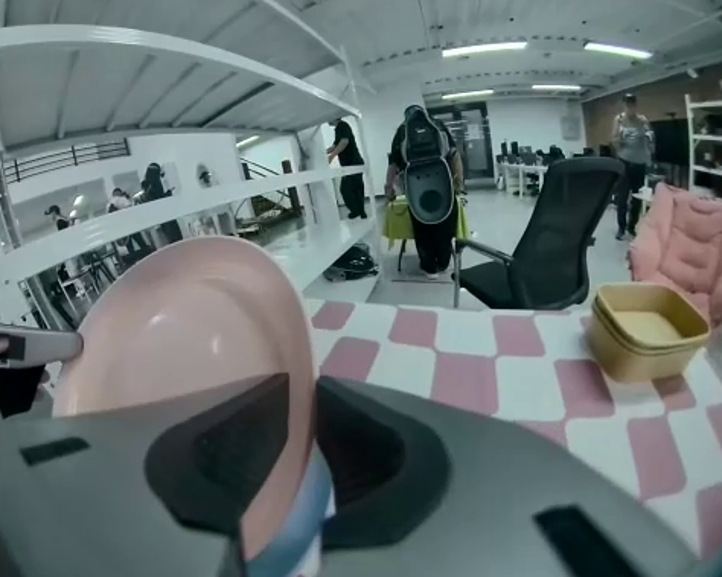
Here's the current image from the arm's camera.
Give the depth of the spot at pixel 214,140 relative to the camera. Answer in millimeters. Roughly 2818 mm
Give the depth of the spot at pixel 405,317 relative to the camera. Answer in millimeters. Roughly 366 mm
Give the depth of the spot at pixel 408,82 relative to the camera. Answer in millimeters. Roughly 3774 mm
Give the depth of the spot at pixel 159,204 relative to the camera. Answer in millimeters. Roughly 320 mm
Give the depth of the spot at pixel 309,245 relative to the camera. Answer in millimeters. Roughly 1290 mm
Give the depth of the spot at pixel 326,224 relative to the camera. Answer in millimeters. Roughly 1835 mm
